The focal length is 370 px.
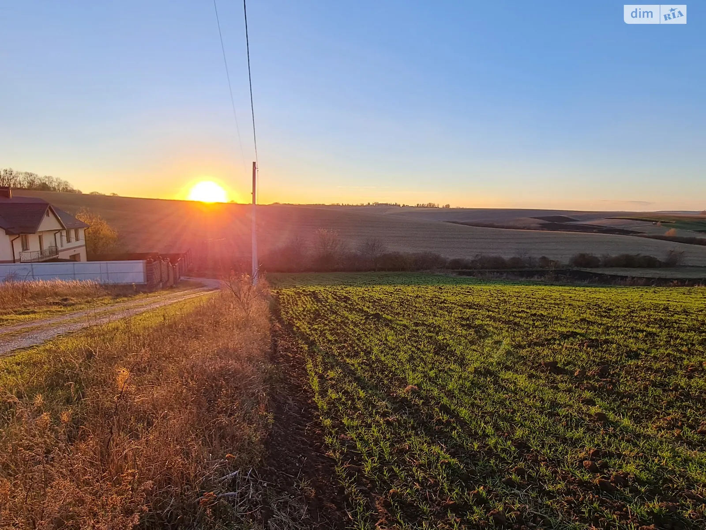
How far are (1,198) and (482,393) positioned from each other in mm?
39209

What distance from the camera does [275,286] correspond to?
81.7 feet

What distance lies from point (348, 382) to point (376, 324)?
15.9ft

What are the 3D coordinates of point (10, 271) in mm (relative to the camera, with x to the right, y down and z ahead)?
(-20208, 404, 22047)

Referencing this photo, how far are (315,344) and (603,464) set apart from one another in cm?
698

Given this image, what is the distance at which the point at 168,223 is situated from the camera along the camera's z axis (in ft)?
195

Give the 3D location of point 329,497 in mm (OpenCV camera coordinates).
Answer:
(-260, 2557, 4117)

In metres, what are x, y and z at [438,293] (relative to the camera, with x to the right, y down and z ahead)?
(4.28, 1.40, 18.72)

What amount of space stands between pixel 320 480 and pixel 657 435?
14.4 feet

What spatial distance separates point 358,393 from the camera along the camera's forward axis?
264 inches

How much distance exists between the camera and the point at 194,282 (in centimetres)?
2925

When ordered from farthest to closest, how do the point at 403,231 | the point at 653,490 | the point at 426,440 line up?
the point at 403,231 → the point at 426,440 → the point at 653,490

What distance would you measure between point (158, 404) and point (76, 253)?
127ft

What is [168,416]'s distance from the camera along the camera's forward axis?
4750 millimetres

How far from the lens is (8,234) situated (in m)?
25.7

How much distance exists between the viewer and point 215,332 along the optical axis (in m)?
9.02

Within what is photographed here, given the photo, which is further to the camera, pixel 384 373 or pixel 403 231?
pixel 403 231

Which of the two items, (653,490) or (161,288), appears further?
(161,288)

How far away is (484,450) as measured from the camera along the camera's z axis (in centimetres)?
476

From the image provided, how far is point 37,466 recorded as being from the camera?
3564mm

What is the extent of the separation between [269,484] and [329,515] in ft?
2.73

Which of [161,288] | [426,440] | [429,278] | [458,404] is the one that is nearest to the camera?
[426,440]
